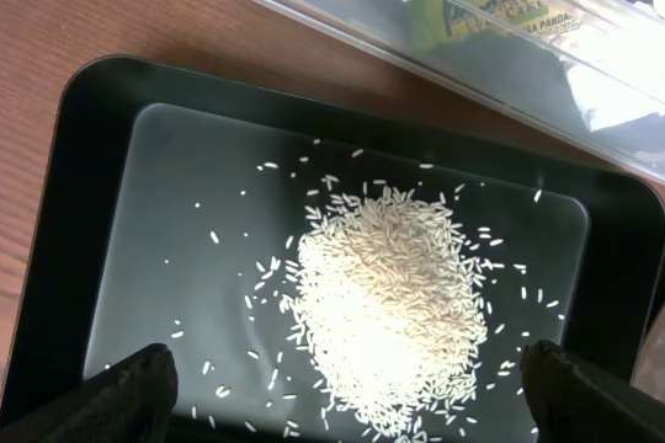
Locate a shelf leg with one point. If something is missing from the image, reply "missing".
missing
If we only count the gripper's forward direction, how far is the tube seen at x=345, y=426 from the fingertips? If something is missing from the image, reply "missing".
missing
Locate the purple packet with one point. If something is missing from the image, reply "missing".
missing
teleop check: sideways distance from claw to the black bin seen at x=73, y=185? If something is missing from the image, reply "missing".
122 millimetres left.
